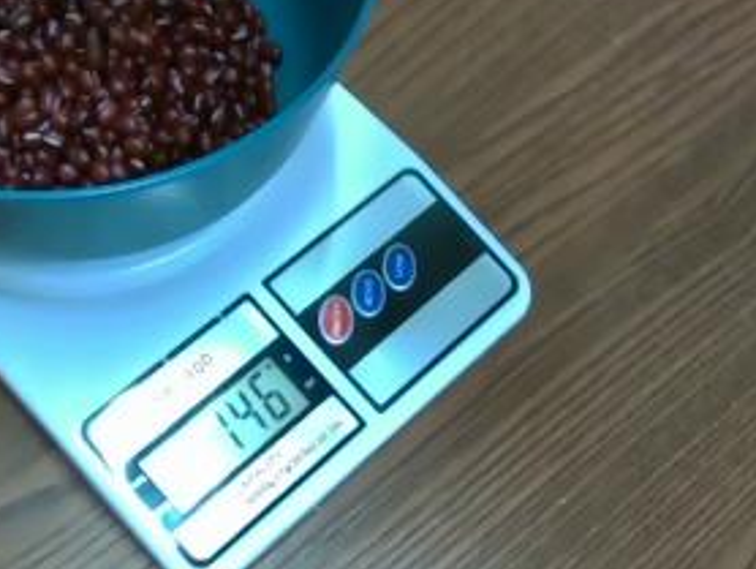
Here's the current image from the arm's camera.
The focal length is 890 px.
1. I need the length of the display seen at (256, 407). Round it.
About 0.05 metres.
2. Could you estimate how far the display seen at (256, 407) is from the camera? Round it.
I'd estimate 0.27 metres.
3. How wide is the display seen at (256, 407), for grasping purposes? Round it.
Around 0.02 metres, I'd say.
4. How far would I have to move to get from the display seen at (256, 407) to the white scale seen at (224, 358) in a straight line? Round it.
Close to 0.02 metres.
